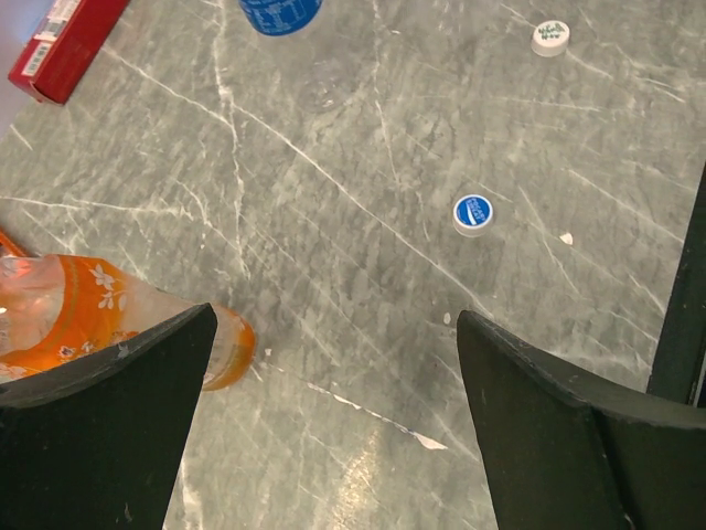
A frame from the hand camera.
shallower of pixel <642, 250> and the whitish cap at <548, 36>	Pixel <642, 250>
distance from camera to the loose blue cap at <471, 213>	12.9 inches
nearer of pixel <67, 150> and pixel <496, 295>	Pixel <496, 295>
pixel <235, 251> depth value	15.1 inches
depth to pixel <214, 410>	13.4 inches
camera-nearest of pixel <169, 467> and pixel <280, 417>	Pixel <169, 467>
